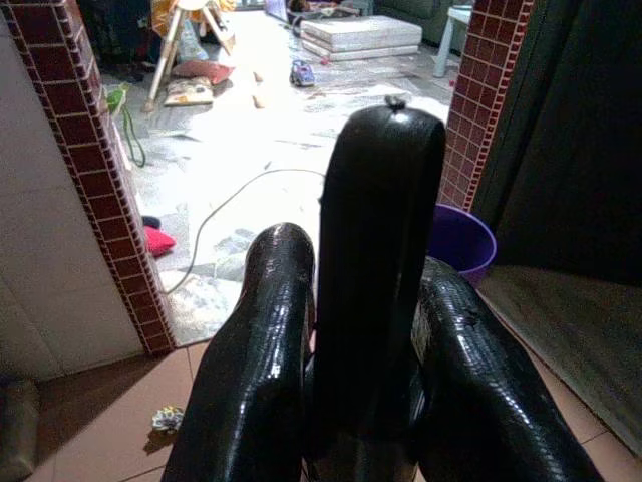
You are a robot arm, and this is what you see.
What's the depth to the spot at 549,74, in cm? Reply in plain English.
The spot at 549,74 sits 96.6 cm from the camera.
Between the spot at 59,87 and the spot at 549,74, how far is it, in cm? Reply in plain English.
The direct distance between the spot at 549,74 and the spot at 59,87 works out to 100.3 cm.
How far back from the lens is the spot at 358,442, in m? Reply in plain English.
Relative to the camera, the spot at 358,442 sits at a depth of 0.068 m.
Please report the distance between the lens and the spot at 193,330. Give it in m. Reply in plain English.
The spot at 193,330 lies at roughly 1.101 m from the camera.
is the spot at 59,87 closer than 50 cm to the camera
no
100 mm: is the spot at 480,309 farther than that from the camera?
no
